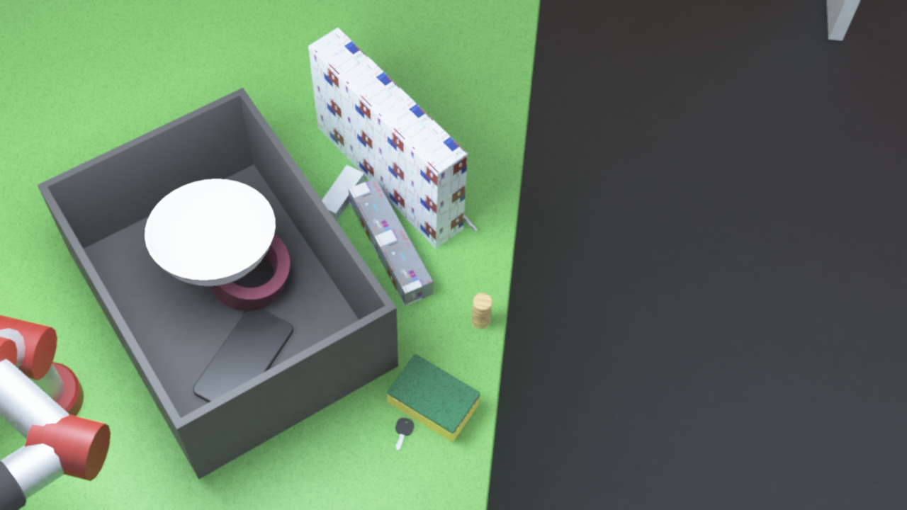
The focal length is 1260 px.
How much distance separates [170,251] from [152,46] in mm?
451

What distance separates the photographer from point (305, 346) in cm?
171.4

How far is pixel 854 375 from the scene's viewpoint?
2.406 metres

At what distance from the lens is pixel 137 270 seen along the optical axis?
1.767 m

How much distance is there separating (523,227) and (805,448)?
27.19 inches

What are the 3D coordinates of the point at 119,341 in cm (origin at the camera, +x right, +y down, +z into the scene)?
(-45.3, 11.7, 171.5)

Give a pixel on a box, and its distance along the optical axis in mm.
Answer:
[390,242], 1758 mm

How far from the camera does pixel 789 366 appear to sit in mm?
2413

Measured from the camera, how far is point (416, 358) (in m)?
1.674

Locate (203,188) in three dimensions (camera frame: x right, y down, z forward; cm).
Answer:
(-33.5, -8.9, 169.1)

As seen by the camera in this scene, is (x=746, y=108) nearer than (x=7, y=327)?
No

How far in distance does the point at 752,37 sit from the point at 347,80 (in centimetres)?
139.8

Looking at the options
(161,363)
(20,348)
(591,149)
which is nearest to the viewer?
(20,348)

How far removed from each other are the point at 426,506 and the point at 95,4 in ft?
3.219

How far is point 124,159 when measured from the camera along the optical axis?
1.680 meters

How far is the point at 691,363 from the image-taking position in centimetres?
241.1

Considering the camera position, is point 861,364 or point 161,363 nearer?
point 161,363

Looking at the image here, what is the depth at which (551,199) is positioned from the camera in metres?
2.589
